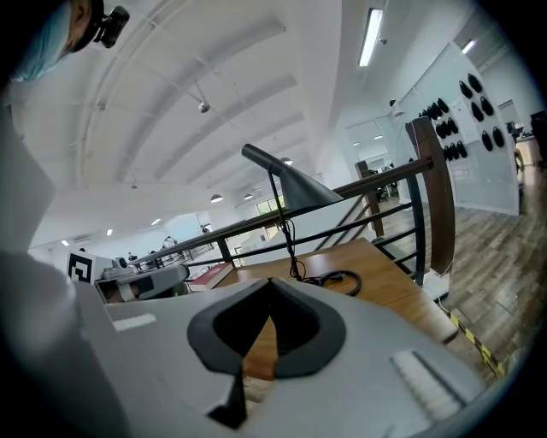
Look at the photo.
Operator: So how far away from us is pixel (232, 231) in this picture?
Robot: Pixel (232, 231) sits about 94.8 centimetres away.
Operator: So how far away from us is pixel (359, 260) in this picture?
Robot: Pixel (359, 260) sits about 48.4 centimetres away.
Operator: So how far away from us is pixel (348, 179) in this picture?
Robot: Pixel (348, 179) sits about 298.5 centimetres away.
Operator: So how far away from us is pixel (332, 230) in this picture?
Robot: Pixel (332, 230) sits about 79.4 centimetres away.
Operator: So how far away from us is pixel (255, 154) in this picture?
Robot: Pixel (255, 154) sits about 39.5 centimetres away.
